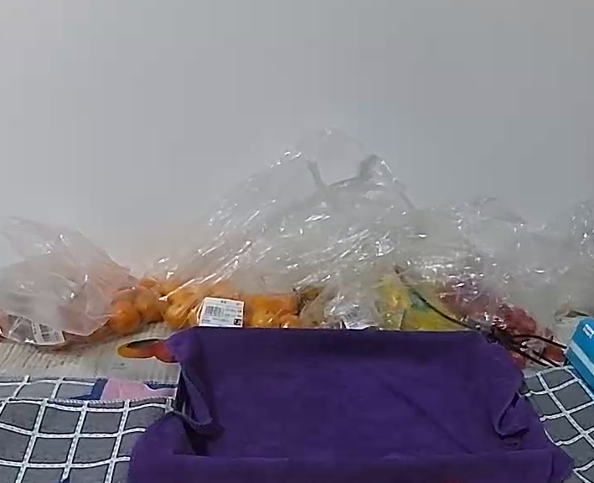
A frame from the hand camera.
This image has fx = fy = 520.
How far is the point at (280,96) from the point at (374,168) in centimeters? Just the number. 15
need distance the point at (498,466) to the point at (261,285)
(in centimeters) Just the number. 35
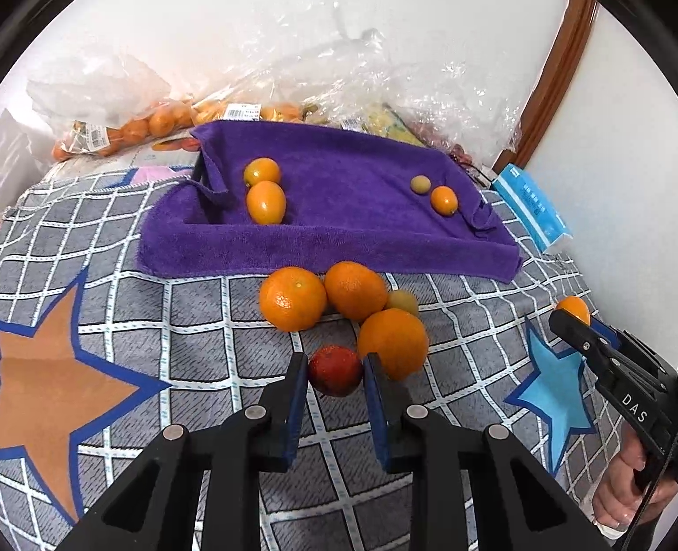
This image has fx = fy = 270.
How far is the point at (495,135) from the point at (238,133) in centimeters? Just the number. 47
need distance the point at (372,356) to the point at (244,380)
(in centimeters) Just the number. 8
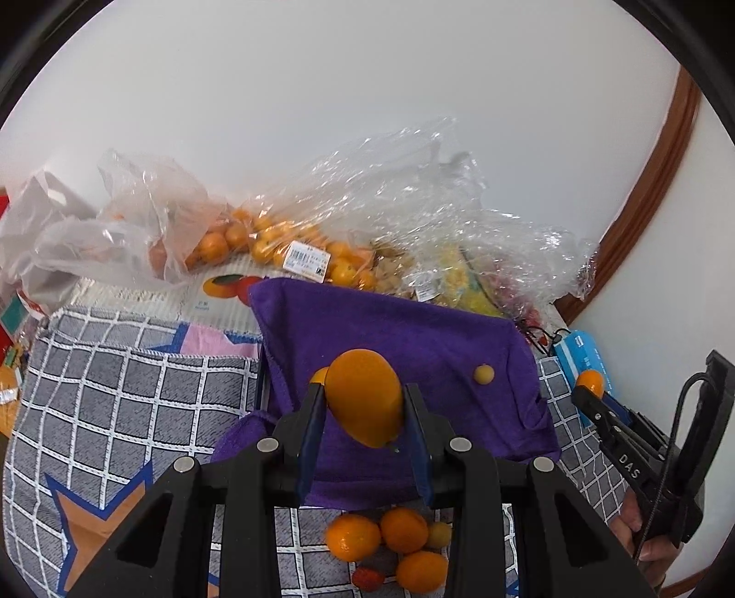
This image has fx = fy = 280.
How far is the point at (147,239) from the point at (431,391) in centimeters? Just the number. 32
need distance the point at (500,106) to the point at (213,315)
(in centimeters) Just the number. 46
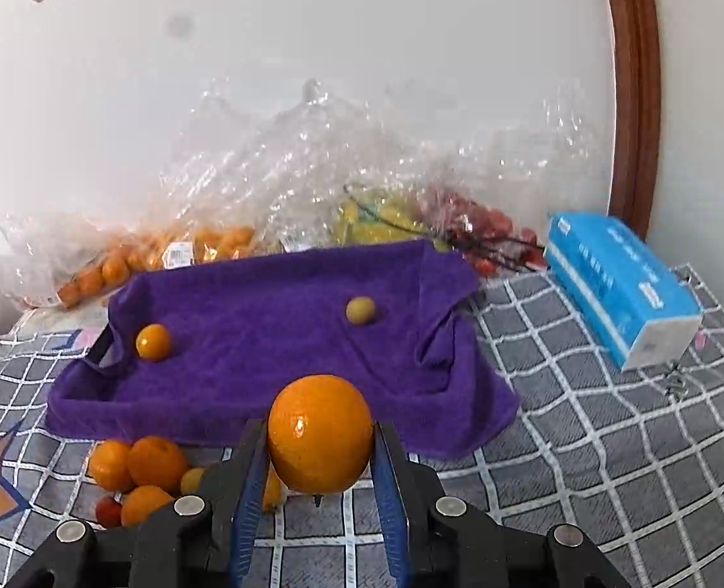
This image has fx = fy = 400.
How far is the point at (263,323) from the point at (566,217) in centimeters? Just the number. 31
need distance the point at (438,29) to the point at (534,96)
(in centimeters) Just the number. 16
